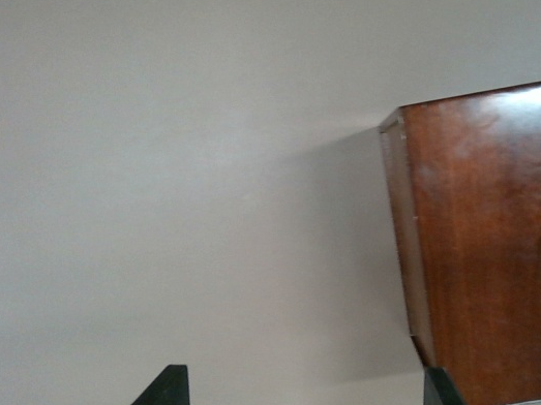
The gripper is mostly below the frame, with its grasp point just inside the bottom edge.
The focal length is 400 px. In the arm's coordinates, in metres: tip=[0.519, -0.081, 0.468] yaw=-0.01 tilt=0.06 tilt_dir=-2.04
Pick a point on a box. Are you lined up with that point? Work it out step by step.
Box: at (535, 234)
Going straight down, the gripper lands at: (332, 234)
Error right in the image ≈ 0.216 m
Error up in the image ≈ 0.025 m
Image right, in the arm's axes = (cos(yaw), sin(yaw)) = (cos(-0.01), sin(-0.01)) = (1.000, -0.010)
Image up, in the arm's axes = (-sin(yaw), cos(yaw)) = (0.010, 1.000)
Move = error right × image right + error up × image up = 0.216 × (1.000, -0.010) + 0.025 × (0.010, 1.000) = (0.216, 0.023) m
Goal = tip + move = (0.519, -0.081) + (0.216, 0.023) = (0.735, -0.058) m
Distance to move = √(0.216² + 0.023²) = 0.217 m
Lined up (within 0.02 m)? 0.217 ≥ 0.02, so no
